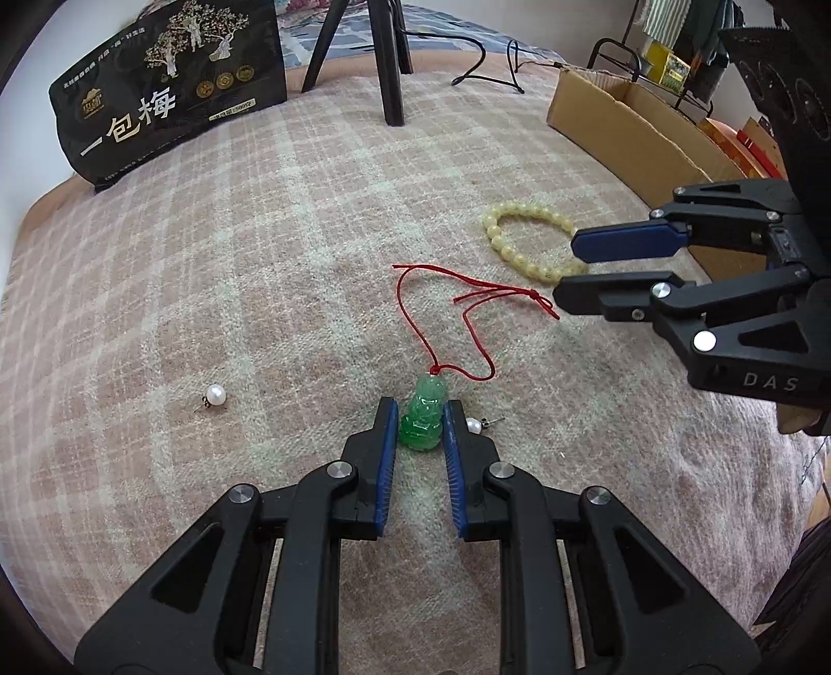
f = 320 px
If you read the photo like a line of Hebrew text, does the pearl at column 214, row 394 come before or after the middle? After
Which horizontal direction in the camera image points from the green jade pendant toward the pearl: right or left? Left
